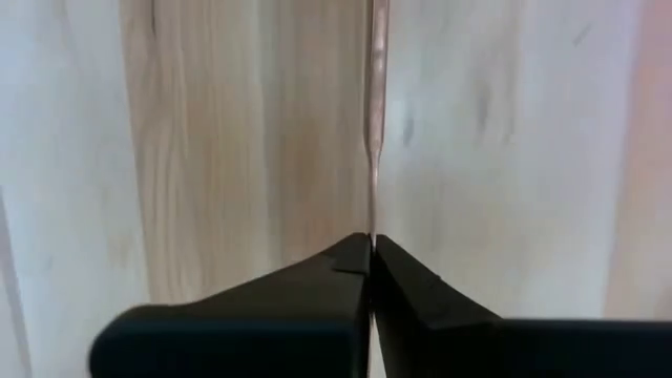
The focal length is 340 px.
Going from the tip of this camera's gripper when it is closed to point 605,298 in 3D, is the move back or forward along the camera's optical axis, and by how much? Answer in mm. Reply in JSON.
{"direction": "forward", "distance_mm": 21}

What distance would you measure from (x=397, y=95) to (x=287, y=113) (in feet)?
0.122

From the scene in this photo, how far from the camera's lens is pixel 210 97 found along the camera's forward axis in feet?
0.360

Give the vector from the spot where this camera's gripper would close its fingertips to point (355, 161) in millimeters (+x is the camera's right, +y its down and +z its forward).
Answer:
(-4, -28, 7)

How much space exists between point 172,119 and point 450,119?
0.092 metres

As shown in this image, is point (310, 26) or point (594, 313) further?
point (594, 313)

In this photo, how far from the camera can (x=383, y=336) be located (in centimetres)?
8.4

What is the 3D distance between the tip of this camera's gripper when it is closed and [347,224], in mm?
14

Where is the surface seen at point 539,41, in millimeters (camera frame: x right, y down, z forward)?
(68, -50, 114)

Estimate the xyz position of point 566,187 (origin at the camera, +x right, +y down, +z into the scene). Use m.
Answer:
(0.083, -0.001, 0.122)

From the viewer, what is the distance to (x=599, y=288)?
0.129 meters

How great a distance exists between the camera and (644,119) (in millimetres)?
120

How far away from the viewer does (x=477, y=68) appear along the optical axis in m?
0.114

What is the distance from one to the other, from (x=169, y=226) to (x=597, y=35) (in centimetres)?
15.9

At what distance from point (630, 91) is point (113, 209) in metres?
0.182

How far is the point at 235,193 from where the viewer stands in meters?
0.115

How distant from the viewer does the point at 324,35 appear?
0.109 meters

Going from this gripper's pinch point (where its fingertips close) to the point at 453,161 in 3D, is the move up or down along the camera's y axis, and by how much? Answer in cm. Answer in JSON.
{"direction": "up", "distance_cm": 2.9}

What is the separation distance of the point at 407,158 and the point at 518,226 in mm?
48

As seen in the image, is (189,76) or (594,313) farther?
(594,313)

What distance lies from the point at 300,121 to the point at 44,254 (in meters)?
0.097

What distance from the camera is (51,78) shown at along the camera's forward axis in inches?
4.17

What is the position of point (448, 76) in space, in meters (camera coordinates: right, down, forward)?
(0.038, -0.038, 0.114)

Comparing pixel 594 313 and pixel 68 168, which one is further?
pixel 594 313

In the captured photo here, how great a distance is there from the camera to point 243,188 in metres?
0.115
